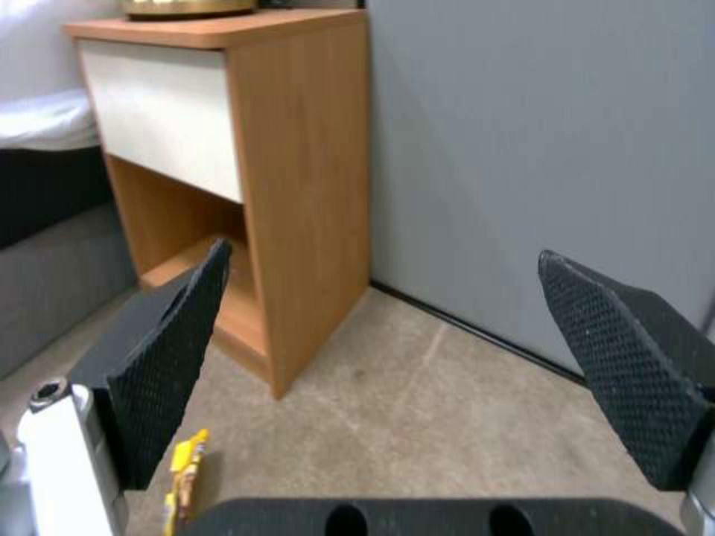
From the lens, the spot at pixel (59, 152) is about 634mm away.
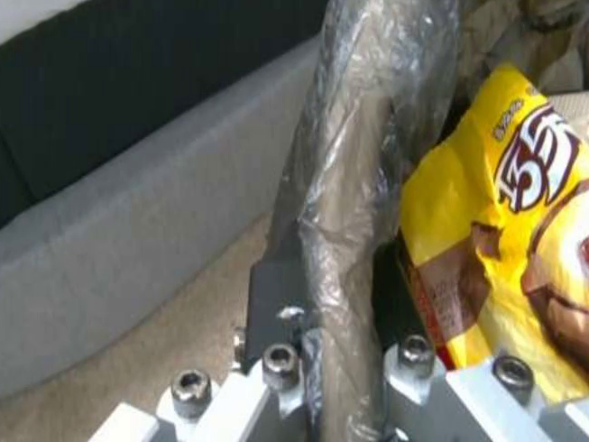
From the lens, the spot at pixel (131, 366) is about 501mm away.
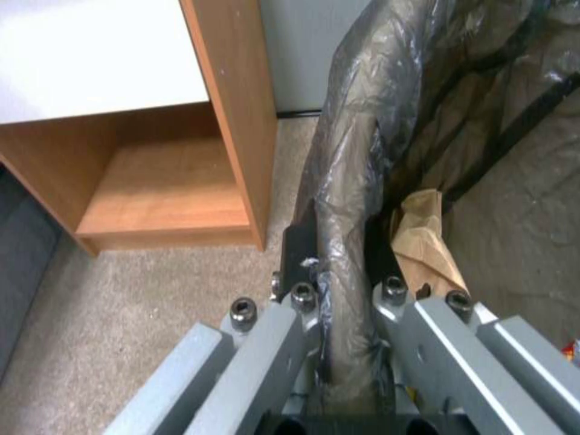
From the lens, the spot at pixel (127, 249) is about 619mm away.
